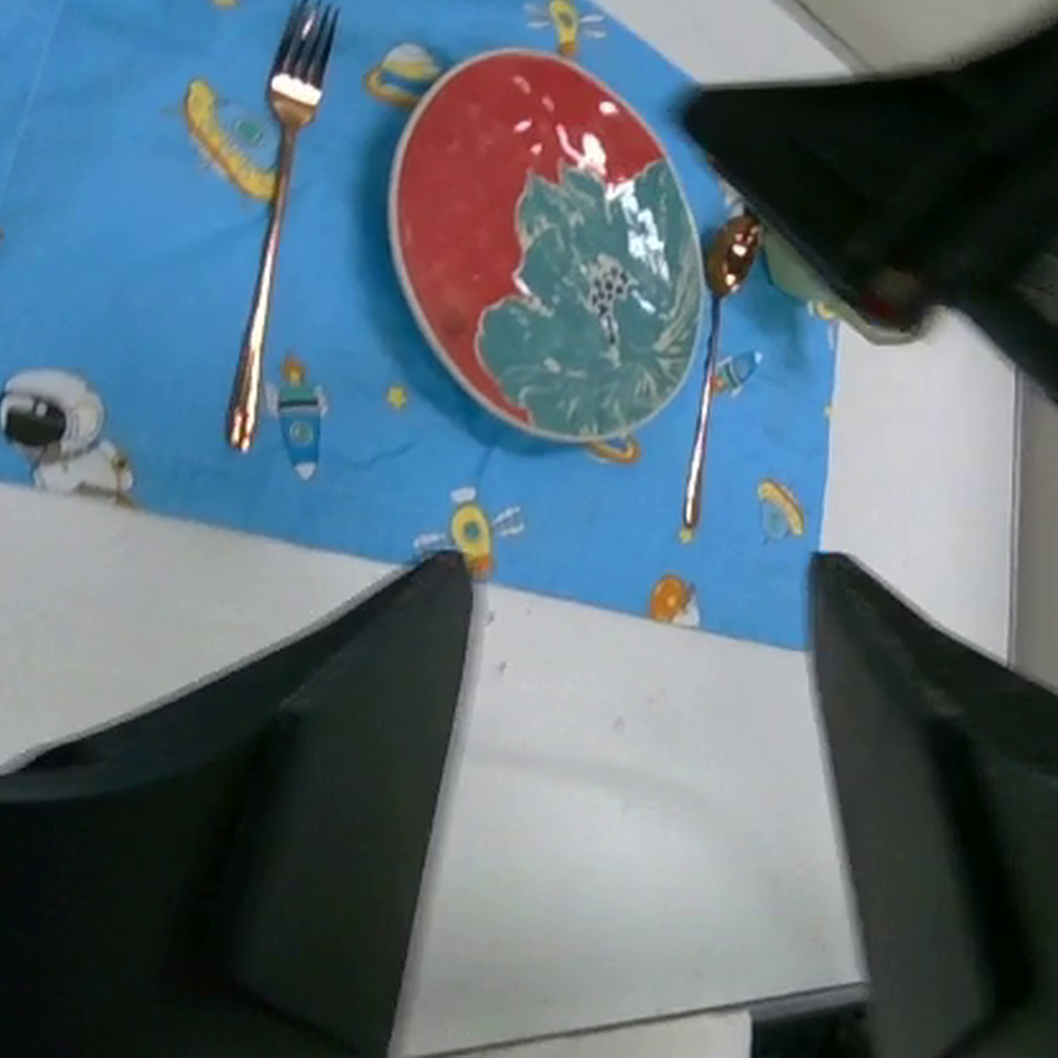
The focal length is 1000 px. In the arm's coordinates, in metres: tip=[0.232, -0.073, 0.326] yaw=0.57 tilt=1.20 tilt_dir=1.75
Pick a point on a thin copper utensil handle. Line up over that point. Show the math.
Thin copper utensil handle: pixel (245, 390)
Spot straight below the gripper: (63, 599)
Offset right in the picture ≈ 0.063 m
Offset up in the picture ≈ 0.091 m
Picture right, in the arm's axes = (cos(yaw), sin(yaw)) = (cos(0.57), sin(0.57)) = (0.842, 0.540)
Picture up, in the arm's axes = (-sin(yaw), cos(yaw)) = (-0.540, 0.842)
Move = offset right × picture right + offset up × picture up = 0.063 × (0.842, 0.540) + 0.091 × (-0.540, 0.842) = (0.004, 0.111) m
Goal = tip + move = (0.232, -0.073) + (0.004, 0.111) = (0.236, 0.038) m
Distance to move = √(0.004² + 0.111²) = 0.111 m
Lined up before the move (within 0.02 m)? 0.111 ≥ 0.02, so no
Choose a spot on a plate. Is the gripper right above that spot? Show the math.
Plate: pixel (545, 245)
Spot straight below the gripper: (63, 599)
Offset right in the picture ≈ 0.218 m
Offset up in the picture ≈ 0.196 m
Picture right, in the arm's axes = (cos(yaw), sin(yaw)) = (cos(0.57), sin(0.57)) = (0.842, 0.540)
Picture up, in the arm's axes = (-sin(yaw), cos(yaw)) = (-0.540, 0.842)
Move = offset right × picture right + offset up × picture up = 0.218 × (0.842, 0.540) + 0.196 × (-0.540, 0.842) = (0.078, 0.283) m
Goal = tip + move = (0.232, -0.073) + (0.078, 0.283) = (0.310, 0.210) m
Distance to move = √(0.078² + 0.283²) = 0.294 m
Lined up (within 0.02 m)? 0.294 ≥ 0.02, so no
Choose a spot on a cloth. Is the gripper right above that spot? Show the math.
Cloth: pixel (52, 309)
Spot straight below the gripper: (63, 599)
Offset right in the picture ≈ -0.014 m
Offset up in the picture ≈ 0.111 m
Picture right, in the arm's axes = (cos(yaw), sin(yaw)) = (cos(0.57), sin(0.57)) = (0.842, 0.540)
Picture up, in the arm's axes = (-sin(yaw), cos(yaw)) = (-0.540, 0.842)
Move = offset right × picture right + offset up × picture up = -0.014 × (0.842, 0.540) + 0.111 × (-0.540, 0.842) = (-0.072, 0.086) m
Goal = tip + move = (0.232, -0.073) + (-0.072, 0.086) = (0.160, 0.013) m
Distance to move = √((-0.072)² + 0.086²) = 0.112 m
Lined up (within 0.02 m)? 0.112 ≥ 0.02, so no
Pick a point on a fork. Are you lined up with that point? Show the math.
Fork: pixel (314, 21)
Spot straight below the gripper: (63, 599)
Offset right in the picture ≈ 0.080 m
Offset up in the picture ≈ 0.272 m
Picture right, in the arm's axes = (cos(yaw), sin(yaw)) = (cos(0.57), sin(0.57)) = (0.842, 0.540)
Picture up, in the arm's axes = (-sin(yaw), cos(yaw)) = (-0.540, 0.842)
Move = offset right × picture right + offset up × picture up = 0.080 × (0.842, 0.540) + 0.272 × (-0.540, 0.842) = (-0.080, 0.272) m
Goal = tip + move = (0.232, -0.073) + (-0.080, 0.272) = (0.152, 0.199) m
Distance to move = √((-0.080)² + 0.272²) = 0.284 m
Lined up (within 0.02 m)? 0.284 ≥ 0.02, so no
